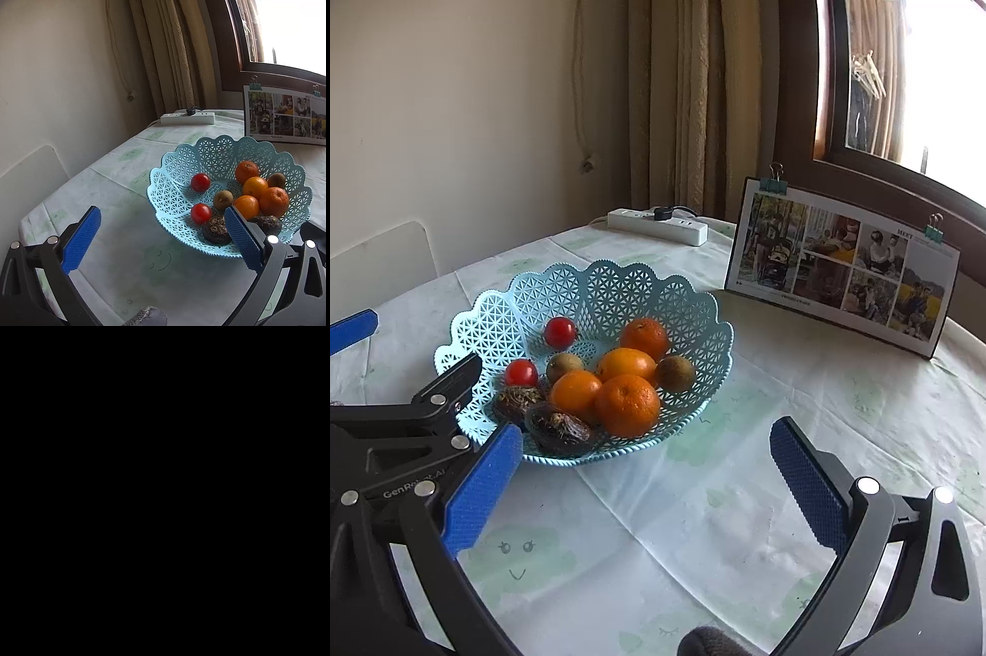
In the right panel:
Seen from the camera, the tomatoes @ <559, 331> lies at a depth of 26 cm.
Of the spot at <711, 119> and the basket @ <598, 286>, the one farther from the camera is the spot at <711, 119>.
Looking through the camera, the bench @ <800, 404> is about 23 cm away.
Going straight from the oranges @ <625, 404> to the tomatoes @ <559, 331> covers 12 cm.
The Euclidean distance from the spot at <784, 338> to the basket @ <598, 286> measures 19 cm.
